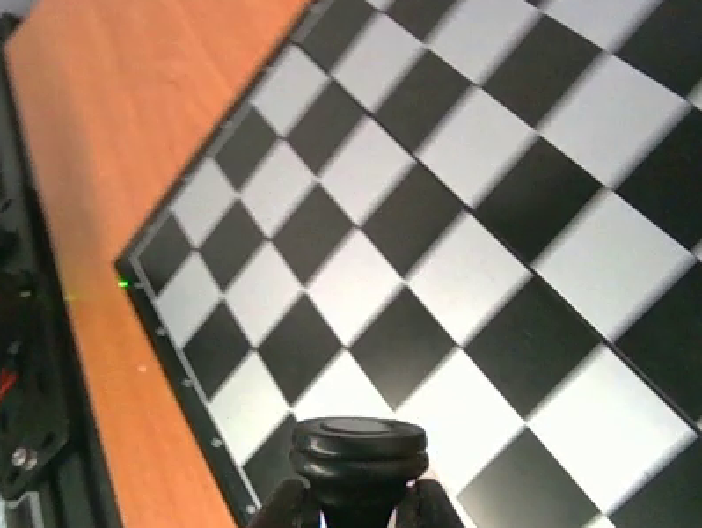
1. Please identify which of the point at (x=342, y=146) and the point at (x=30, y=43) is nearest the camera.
point at (x=342, y=146)
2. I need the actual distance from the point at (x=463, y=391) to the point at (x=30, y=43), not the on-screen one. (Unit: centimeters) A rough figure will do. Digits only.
46
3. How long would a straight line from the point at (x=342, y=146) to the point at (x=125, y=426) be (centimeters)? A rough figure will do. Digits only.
17
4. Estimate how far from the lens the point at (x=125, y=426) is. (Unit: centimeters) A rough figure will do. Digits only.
33
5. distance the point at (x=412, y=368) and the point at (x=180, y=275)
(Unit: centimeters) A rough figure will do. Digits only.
13
